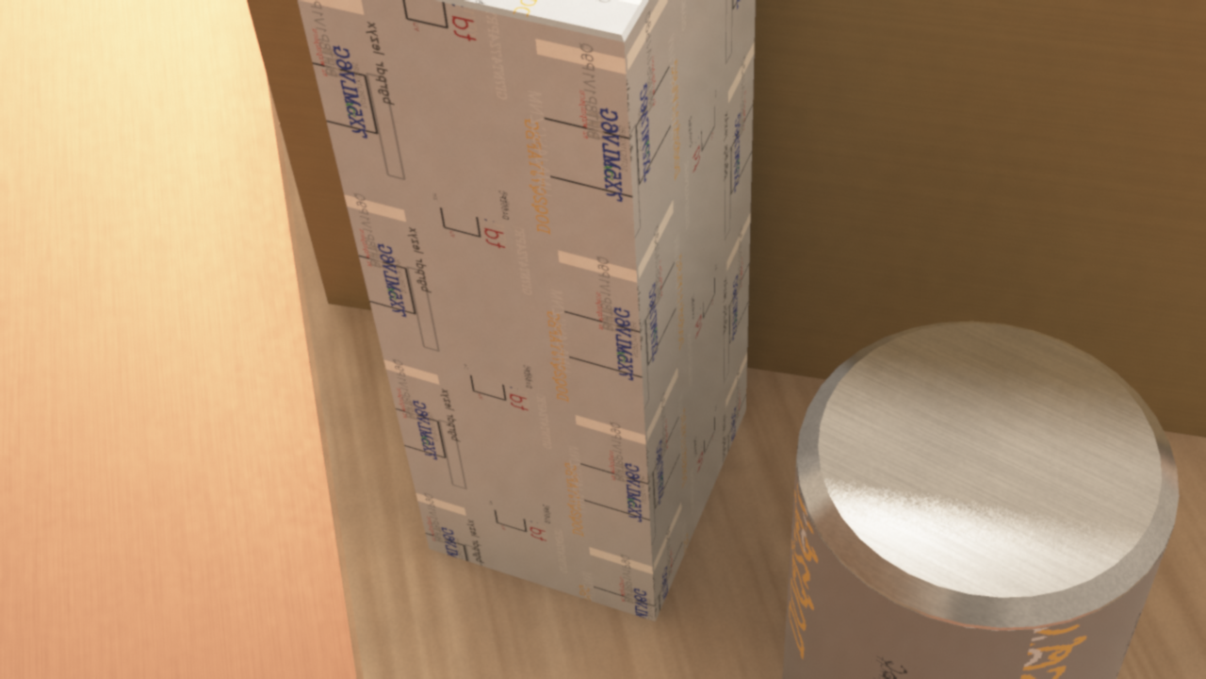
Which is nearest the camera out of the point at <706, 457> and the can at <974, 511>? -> the can at <974, 511>
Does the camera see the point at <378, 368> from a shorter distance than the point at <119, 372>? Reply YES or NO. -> YES
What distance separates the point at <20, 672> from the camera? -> roughly 1119 mm
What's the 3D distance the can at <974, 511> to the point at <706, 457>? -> roughly 128 mm
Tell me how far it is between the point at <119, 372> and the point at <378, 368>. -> roughly 848 mm
